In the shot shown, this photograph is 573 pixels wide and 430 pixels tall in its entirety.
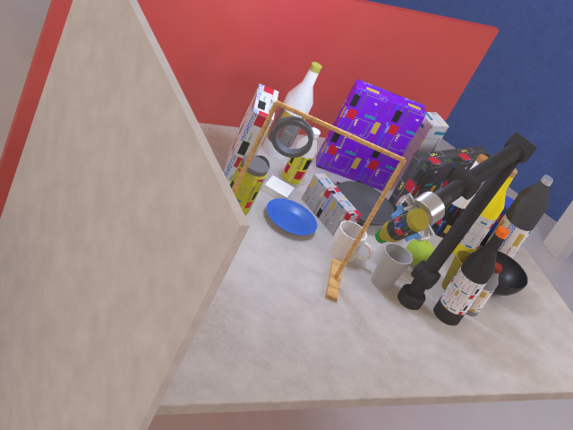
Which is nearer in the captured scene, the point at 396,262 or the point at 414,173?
the point at 396,262

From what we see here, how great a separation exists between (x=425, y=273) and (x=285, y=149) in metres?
0.499

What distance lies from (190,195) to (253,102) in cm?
84.5

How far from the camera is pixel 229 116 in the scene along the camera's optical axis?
3.276m

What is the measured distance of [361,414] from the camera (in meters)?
3.612

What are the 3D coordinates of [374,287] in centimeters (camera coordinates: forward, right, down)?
(280.3, 22.7, 18.5)

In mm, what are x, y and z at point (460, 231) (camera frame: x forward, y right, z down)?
(2688, 429, 41)

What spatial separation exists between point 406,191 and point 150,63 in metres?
1.055

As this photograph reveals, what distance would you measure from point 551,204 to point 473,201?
2676mm

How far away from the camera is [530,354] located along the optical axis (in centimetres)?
285.4

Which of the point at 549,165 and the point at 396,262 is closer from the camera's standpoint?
the point at 396,262

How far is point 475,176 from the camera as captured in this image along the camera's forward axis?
247.3 cm

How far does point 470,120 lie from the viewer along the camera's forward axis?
208.99 inches

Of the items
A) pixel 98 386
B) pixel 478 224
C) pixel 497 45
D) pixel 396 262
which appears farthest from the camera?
pixel 497 45

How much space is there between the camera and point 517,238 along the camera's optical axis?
3040 millimetres

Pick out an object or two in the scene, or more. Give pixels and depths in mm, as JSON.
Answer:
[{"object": "box", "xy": [374, 125], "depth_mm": 3063}, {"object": "bowl", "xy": [366, 202], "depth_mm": 3093}]

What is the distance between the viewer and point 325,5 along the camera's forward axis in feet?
10.242

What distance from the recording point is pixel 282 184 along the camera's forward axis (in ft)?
9.722
